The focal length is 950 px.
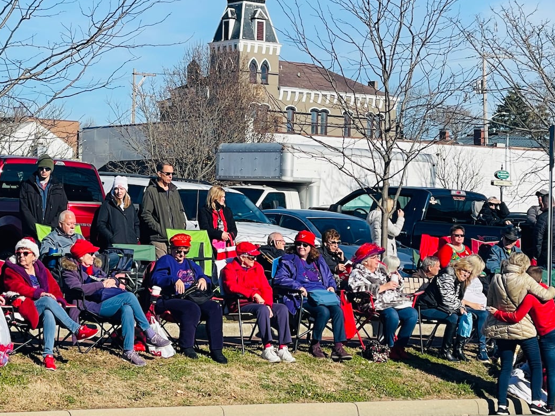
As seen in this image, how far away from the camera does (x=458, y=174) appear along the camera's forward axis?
35.7m

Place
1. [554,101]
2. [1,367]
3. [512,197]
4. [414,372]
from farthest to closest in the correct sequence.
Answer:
[512,197] → [554,101] → [414,372] → [1,367]

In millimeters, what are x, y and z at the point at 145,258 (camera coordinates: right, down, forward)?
(-1687, 640, 12133)

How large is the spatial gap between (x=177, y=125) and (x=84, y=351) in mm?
24916

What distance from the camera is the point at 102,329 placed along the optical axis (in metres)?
10.5

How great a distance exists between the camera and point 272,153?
2318 centimetres

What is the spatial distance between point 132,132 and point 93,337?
28.4m

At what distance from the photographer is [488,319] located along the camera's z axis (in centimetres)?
1042

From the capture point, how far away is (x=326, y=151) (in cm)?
2523

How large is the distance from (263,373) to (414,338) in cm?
361

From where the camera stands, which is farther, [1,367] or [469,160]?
[469,160]

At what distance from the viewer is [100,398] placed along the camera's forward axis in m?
9.04

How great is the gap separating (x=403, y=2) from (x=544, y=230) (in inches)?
184

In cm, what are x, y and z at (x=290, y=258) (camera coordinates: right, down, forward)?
(16, 62, 1174)

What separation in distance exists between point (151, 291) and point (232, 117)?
3115 centimetres

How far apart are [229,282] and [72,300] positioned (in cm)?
186

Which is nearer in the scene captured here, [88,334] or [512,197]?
[88,334]

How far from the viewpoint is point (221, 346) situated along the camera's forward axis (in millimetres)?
10717

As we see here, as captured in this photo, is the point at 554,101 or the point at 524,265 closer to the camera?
the point at 524,265

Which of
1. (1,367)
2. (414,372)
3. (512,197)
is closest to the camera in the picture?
(1,367)

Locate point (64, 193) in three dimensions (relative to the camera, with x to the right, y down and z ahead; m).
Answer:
(-2.83, -0.19, 12.60)

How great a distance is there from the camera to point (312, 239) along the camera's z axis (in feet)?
38.9

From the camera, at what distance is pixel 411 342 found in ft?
42.5
